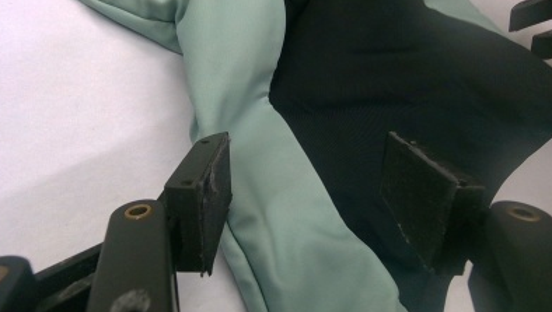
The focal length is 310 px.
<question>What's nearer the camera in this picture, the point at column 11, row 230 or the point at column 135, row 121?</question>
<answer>The point at column 11, row 230</answer>
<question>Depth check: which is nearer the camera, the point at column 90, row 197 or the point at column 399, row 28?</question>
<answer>The point at column 90, row 197</answer>
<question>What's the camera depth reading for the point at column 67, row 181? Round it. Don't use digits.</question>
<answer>Twelve centimetres</answer>
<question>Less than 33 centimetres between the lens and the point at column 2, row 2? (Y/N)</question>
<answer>Y</answer>
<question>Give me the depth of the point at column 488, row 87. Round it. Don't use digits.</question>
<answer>Twenty-three centimetres</answer>
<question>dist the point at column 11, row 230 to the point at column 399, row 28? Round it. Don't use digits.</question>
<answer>Twenty-four centimetres</answer>
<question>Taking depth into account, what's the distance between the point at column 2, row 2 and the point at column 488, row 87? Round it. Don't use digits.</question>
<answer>Thirty centimetres</answer>
